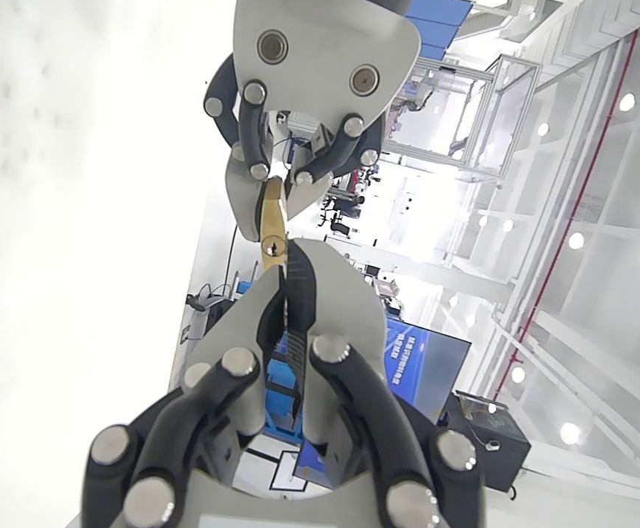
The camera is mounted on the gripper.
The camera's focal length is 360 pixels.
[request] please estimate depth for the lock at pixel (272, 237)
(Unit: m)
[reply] The depth is 0.169 m.
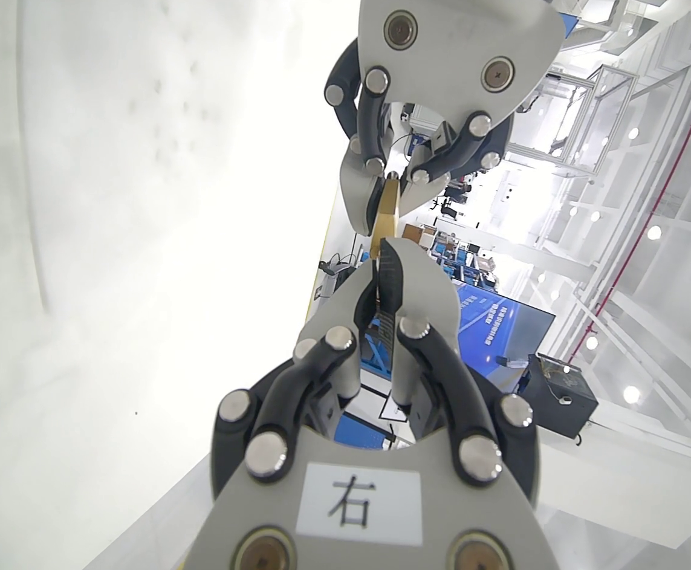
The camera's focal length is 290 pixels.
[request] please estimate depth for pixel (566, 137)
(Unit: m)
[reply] The depth is 2.495 m.
